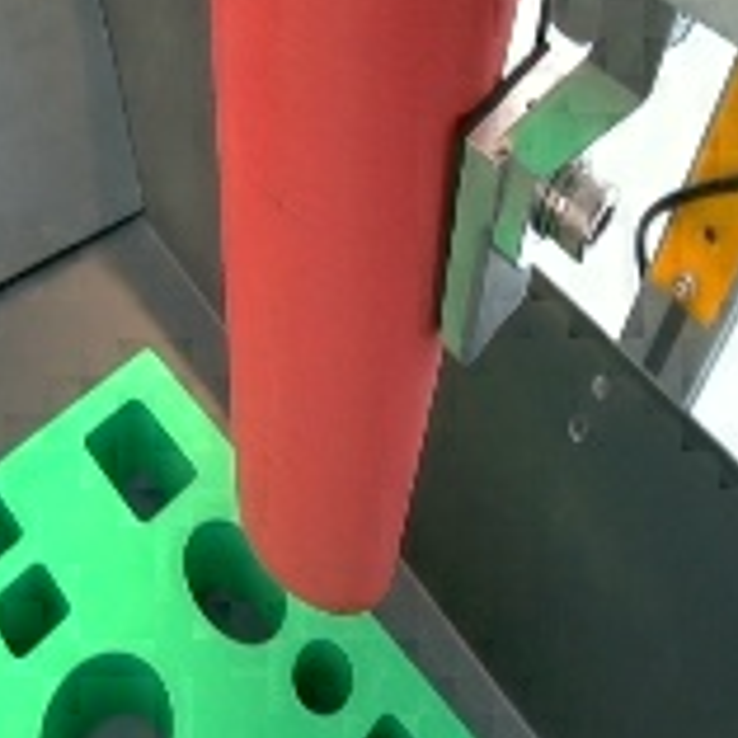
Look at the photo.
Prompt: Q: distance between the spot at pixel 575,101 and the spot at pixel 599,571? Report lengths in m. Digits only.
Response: 0.262

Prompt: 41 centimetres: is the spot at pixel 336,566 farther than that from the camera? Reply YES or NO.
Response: NO

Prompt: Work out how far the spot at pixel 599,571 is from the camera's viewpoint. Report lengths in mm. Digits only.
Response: 340

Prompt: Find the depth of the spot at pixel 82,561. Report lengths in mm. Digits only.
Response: 329

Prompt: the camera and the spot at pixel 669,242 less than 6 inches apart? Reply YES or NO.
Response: NO

